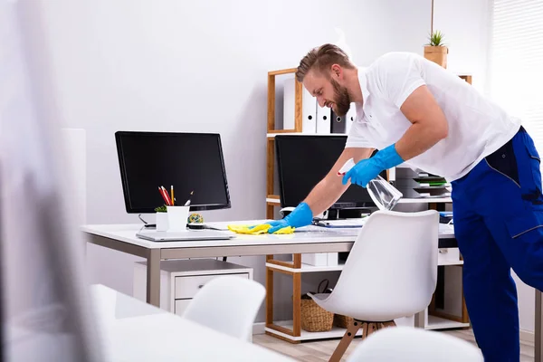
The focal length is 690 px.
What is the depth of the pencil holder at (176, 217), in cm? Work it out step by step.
Edge pixels: (177, 206), (177, 231)
Real span ≈ 8.7 cm
Span in pixels = 231 - 206 = 25 px
Depth = focal length × real span / span in pixels = 690 × 8.7 / 25 = 240.1 cm
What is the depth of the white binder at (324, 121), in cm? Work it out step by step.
Edge pixels: (323, 107), (323, 134)
Real span ≈ 14.8 cm
Span in pixels = 134 - 107 = 27 px
Depth = focal length × real span / span in pixels = 690 × 14.8 / 27 = 378.2 cm
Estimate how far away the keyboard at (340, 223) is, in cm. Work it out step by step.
Edge pixels: (313, 224), (366, 220)
Real span ≈ 21.7 cm
Span in pixels = √((366 - 313)² + (224 - 220)²) = 53 px
Depth = focal length × real span / span in pixels = 690 × 21.7 / 53 = 282.5 cm
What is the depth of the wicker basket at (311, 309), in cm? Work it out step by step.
Edge pixels: (323, 279), (326, 331)
Real span ≈ 29.1 cm
Span in pixels = √((326 - 323)² + (331 - 279)²) = 52 px
Depth = focal length × real span / span in pixels = 690 × 29.1 / 52 = 386.1 cm
